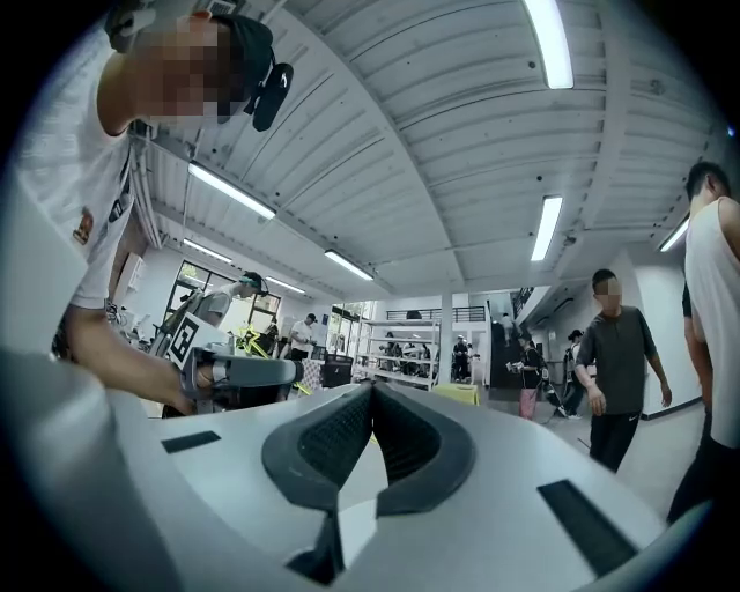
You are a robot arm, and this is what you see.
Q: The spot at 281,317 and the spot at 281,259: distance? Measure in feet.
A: 6.7 feet
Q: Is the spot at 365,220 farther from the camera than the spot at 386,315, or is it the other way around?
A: the spot at 386,315
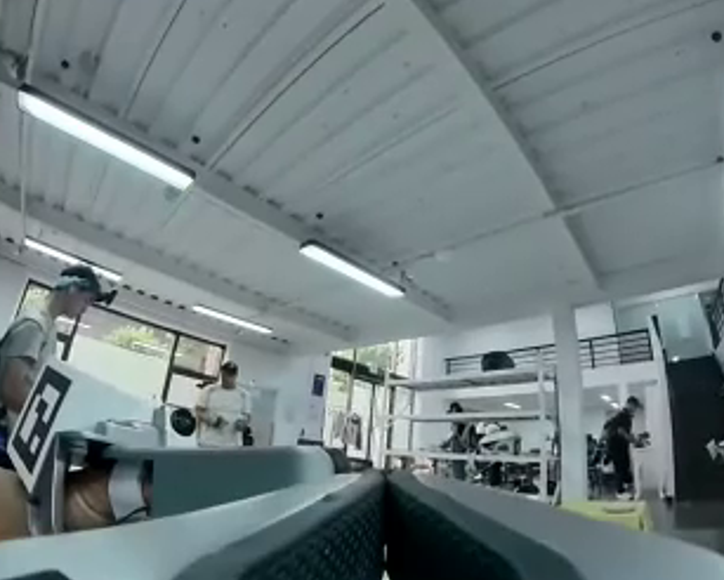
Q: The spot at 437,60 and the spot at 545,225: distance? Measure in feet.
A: 5.3 feet
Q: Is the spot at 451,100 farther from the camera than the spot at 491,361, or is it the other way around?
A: the spot at 491,361
